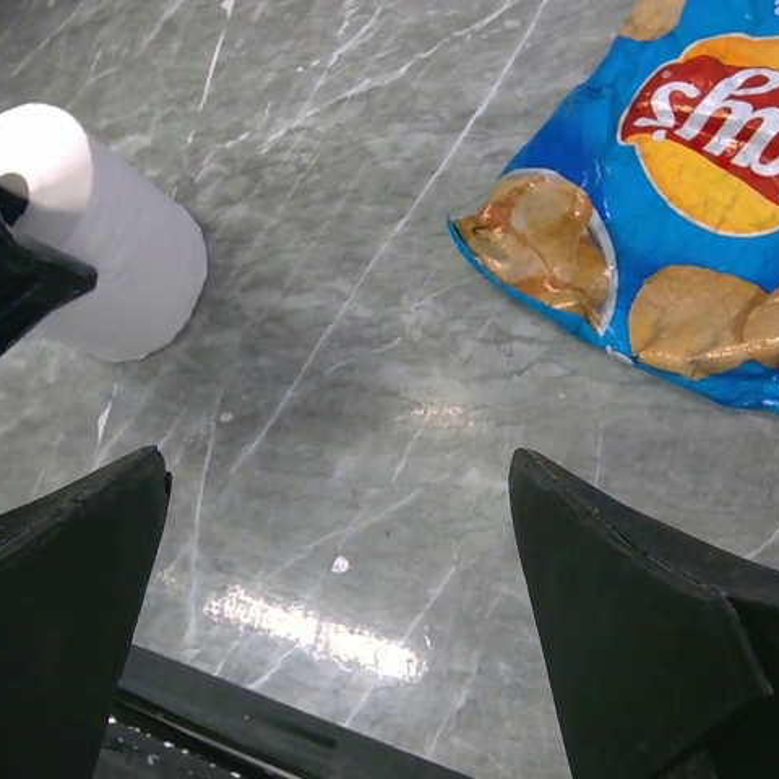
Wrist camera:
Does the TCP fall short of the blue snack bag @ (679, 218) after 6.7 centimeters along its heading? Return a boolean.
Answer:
true
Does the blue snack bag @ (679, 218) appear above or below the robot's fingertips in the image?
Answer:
above
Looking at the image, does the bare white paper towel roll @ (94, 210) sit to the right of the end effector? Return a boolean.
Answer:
false
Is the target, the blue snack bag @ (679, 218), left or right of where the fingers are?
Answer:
right
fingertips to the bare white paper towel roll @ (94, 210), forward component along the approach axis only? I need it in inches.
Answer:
~6.9 inches
